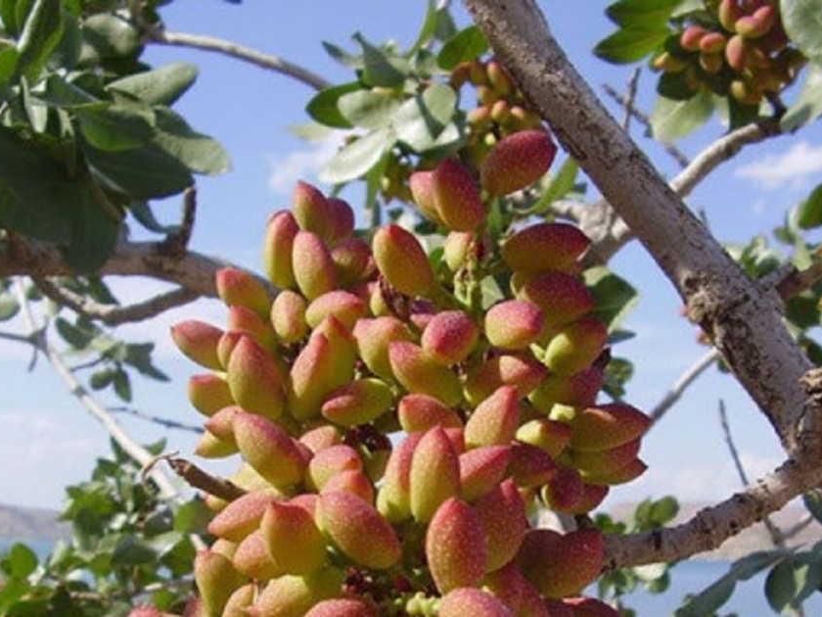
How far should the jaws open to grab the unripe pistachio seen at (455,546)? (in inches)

0.5 inches wide.

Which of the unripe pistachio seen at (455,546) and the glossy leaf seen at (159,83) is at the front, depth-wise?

Should be the unripe pistachio.

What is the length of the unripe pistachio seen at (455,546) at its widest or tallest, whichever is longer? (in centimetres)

I make the unripe pistachio seen at (455,546) about 2.0 centimetres.

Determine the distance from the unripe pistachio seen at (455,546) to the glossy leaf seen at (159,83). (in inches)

Close to 12.1 inches.

